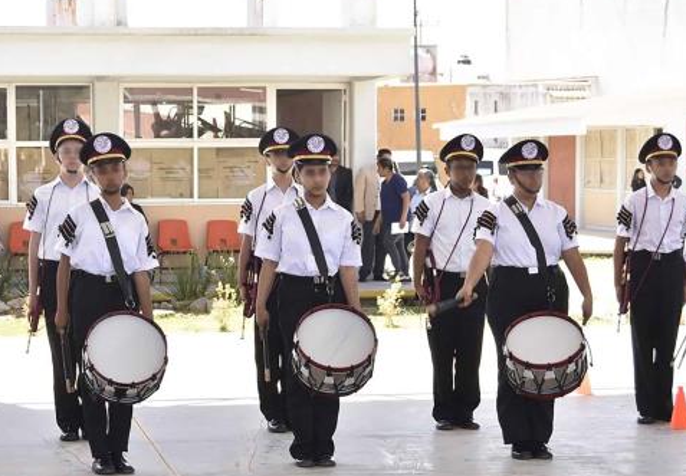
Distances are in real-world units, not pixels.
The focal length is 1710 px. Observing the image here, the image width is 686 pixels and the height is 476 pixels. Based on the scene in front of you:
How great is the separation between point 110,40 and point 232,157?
2528 millimetres

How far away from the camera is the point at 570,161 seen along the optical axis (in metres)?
43.8

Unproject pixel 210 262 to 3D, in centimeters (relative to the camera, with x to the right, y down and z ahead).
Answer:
(-165, 30, 2128)

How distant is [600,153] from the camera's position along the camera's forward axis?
4186cm

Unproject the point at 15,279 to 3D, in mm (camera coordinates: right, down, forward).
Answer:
(-3991, 507, 20737)

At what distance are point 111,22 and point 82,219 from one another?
13542mm

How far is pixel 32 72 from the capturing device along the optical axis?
861 inches

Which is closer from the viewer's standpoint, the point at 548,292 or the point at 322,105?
the point at 548,292

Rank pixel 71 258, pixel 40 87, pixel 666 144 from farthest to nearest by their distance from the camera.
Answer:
pixel 40 87 → pixel 666 144 → pixel 71 258

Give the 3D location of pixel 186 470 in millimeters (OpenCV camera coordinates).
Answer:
(-877, 1304, 9545)

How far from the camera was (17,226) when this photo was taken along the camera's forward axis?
22.3 metres

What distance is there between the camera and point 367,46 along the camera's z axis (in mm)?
22531

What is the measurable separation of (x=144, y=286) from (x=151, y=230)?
1354cm

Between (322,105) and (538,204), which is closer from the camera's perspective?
(538,204)

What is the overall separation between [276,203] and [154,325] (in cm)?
220

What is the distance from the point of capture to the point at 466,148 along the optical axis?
10.8 metres

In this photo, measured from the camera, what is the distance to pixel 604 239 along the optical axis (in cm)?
3673

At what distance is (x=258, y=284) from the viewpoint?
995 cm

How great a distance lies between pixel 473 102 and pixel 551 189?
3158cm

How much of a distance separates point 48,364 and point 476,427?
505 centimetres

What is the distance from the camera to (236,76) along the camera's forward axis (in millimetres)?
22508

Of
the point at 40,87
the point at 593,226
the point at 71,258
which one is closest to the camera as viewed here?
the point at 71,258

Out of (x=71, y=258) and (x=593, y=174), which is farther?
(x=593, y=174)
